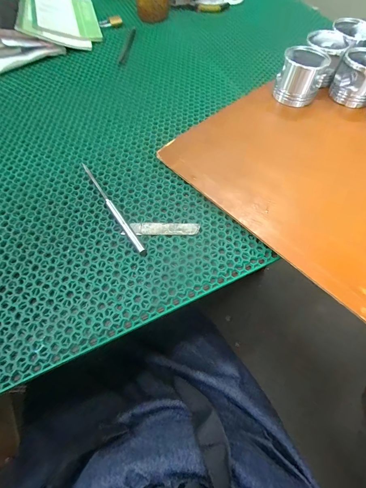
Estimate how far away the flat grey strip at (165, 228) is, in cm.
35.2
